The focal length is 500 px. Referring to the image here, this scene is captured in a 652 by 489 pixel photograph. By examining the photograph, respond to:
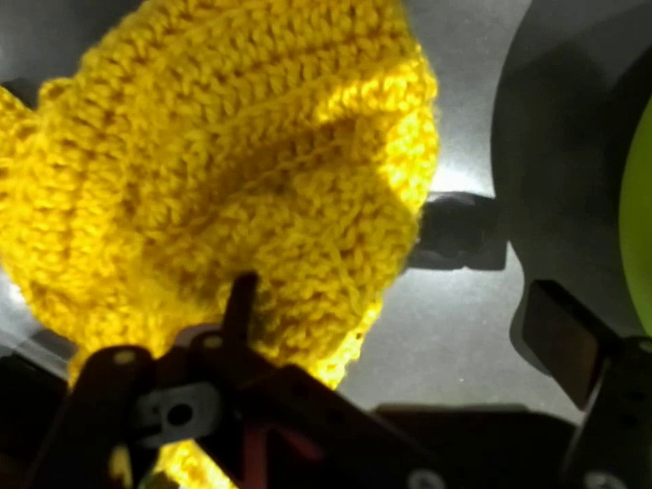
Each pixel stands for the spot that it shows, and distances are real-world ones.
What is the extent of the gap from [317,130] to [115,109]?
0.06 meters

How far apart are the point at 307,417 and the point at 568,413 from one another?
18.5cm

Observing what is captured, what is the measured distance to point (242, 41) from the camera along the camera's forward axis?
149mm

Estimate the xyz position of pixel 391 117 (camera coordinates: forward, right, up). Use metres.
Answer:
(0.155, 0.020, 0.039)

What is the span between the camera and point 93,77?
153mm

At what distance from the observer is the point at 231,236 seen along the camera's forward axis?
151 millimetres

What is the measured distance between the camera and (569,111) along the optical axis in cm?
19.8

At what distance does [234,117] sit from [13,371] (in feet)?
0.49

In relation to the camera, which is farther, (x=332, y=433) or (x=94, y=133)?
(x=94, y=133)

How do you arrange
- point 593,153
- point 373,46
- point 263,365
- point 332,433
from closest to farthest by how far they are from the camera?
point 332,433, point 263,365, point 373,46, point 593,153

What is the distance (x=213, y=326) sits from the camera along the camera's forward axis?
138 mm

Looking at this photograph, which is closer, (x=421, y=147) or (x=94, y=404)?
(x=94, y=404)

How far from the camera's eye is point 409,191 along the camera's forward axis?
0.16 meters

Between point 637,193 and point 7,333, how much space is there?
0.25 meters

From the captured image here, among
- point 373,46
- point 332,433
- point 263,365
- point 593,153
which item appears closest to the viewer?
point 332,433

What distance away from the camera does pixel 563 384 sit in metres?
0.14

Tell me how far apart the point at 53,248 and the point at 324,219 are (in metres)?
0.09

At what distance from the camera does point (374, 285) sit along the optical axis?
15.7 centimetres

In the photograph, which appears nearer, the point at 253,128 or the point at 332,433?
the point at 332,433

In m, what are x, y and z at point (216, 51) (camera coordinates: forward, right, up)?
(0.149, -0.033, 0.058)

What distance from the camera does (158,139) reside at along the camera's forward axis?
0.15m

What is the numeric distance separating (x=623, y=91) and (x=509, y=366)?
120mm

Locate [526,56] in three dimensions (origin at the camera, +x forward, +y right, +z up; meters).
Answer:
(0.193, 0.076, 0.071)
